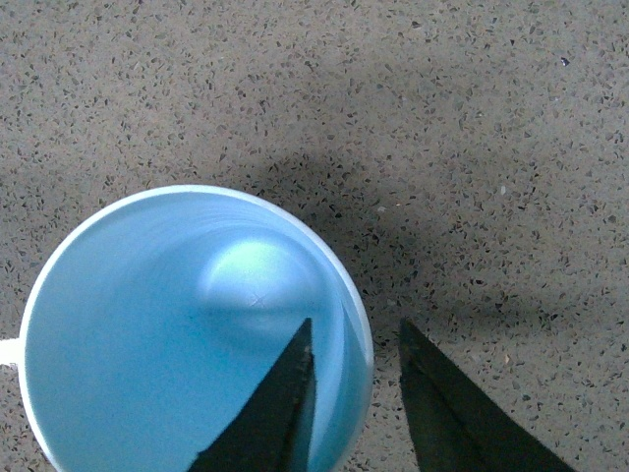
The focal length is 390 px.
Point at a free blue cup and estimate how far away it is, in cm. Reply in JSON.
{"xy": [158, 307], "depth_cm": 13.2}
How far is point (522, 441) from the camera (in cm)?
6.1
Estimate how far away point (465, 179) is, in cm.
15.9
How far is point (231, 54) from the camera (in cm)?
16.6
